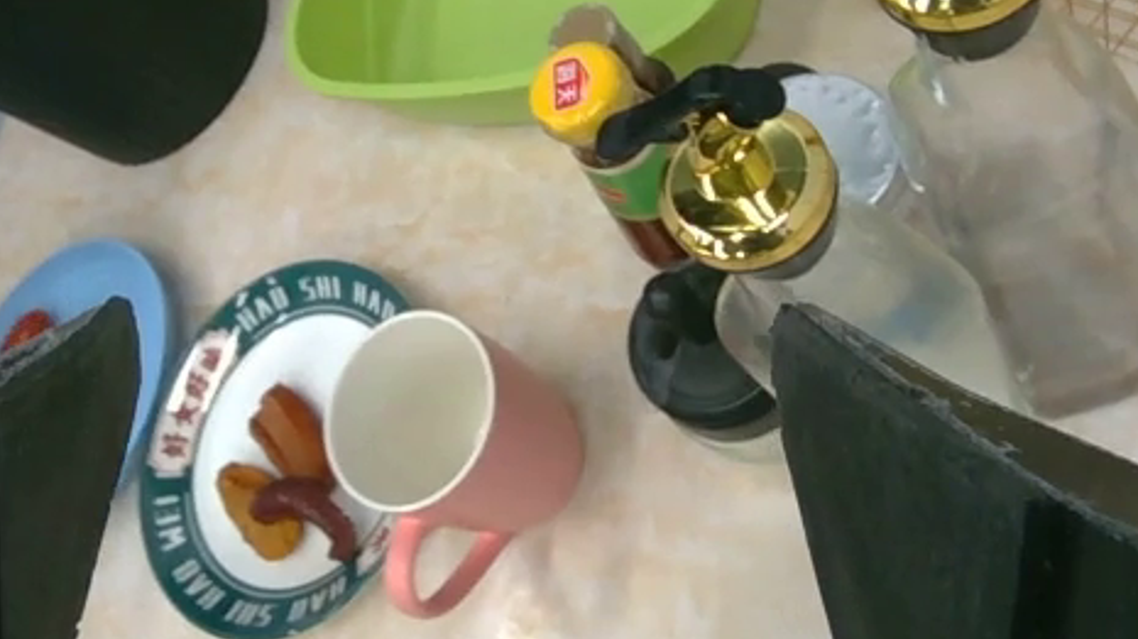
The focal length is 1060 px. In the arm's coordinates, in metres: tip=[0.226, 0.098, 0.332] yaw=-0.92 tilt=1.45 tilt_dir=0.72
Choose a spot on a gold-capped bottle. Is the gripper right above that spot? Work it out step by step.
Gold-capped bottle: pixel (1031, 138)
Going straight down, the gripper lands at: (912, 634)
Gap right in the picture ≈ 0.082 m
Gap up in the picture ≈ 0.071 m
Picture right, in the arm's axes = (cos(yaw), sin(yaw)) = (cos(-0.92), sin(-0.92)) = (0.606, -0.796)
Picture up, in the arm's axes = (-sin(yaw), cos(yaw)) = (0.796, 0.606)
Move = gap right · picture right + gap up · picture up = 0.082 · (0.606, -0.796) + 0.071 · (0.796, 0.606) = (0.106, -0.022) m
Goal = tip + move = (0.226, 0.098) + (0.106, -0.022) = (0.332, 0.076) m
Length of the move = √(0.106² + (-0.022)²) = 0.108 m
Lined up (within 0.02 m)? 0.108 ≥ 0.02, so no
